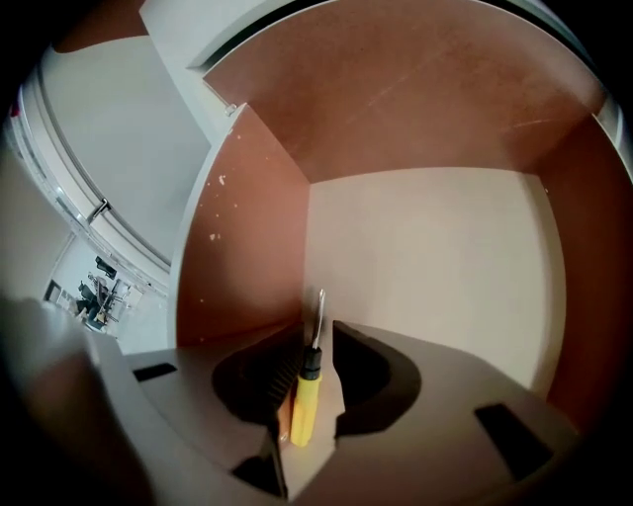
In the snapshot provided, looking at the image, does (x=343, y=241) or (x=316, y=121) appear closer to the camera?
(x=316, y=121)

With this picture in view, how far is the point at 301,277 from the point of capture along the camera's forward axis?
5.14 inches

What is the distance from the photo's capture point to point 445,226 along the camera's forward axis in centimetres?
9.6

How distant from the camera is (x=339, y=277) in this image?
123mm

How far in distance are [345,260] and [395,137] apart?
0.345 ft

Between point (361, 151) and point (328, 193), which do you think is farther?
point (328, 193)

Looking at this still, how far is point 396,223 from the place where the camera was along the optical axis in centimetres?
11.2

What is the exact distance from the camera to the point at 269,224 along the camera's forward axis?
9.4cm

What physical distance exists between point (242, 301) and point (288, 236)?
6.0 cm

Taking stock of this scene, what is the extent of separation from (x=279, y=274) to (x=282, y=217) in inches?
1.62

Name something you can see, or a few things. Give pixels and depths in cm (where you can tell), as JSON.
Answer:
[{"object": "screwdriver", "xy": [305, 396]}, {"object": "open drawer", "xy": [425, 248], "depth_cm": 10.0}]

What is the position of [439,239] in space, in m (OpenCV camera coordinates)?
(0.095, -0.009, 0.096)

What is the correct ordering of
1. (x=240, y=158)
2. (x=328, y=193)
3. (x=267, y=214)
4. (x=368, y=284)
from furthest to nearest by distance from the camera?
(x=328, y=193), (x=368, y=284), (x=267, y=214), (x=240, y=158)

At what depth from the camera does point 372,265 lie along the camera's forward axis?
11.4cm

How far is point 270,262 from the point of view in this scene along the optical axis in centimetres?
9.4

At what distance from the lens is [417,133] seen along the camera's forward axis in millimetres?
80

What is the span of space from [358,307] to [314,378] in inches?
2.78

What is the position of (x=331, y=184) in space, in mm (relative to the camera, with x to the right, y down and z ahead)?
(14, -67, 141)
